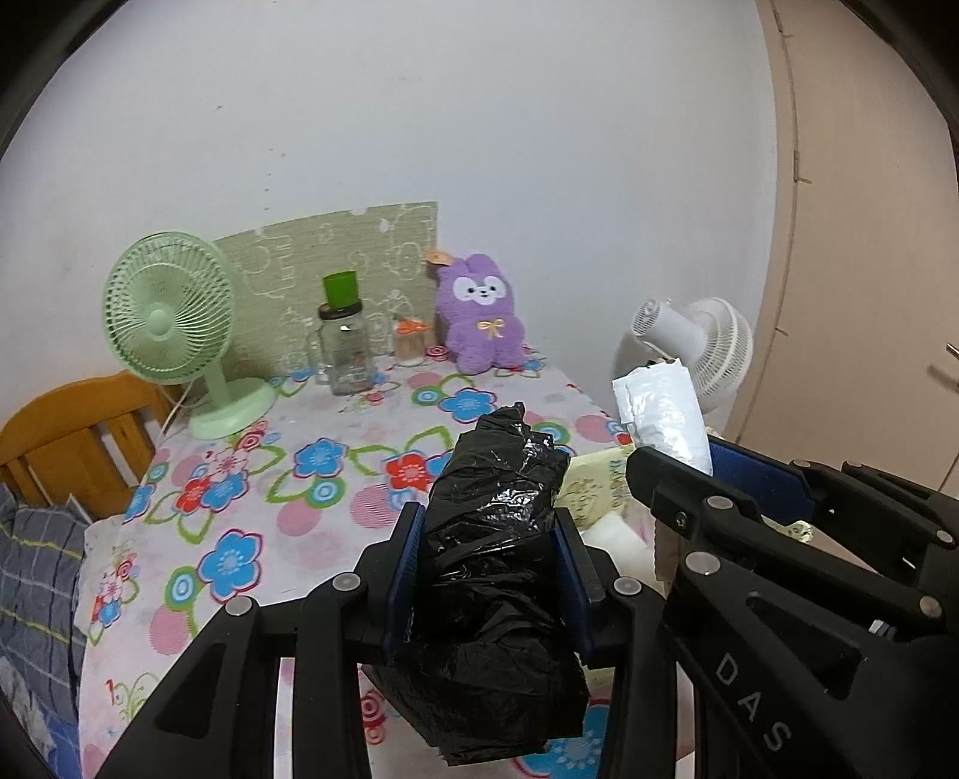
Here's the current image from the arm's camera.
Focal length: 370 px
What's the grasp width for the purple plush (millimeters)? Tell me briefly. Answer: Roughly 119 mm.
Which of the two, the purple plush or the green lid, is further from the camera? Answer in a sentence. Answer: The purple plush sits farther back.
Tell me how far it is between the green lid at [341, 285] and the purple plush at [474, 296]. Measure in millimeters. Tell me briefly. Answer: Straight line: 221 mm.
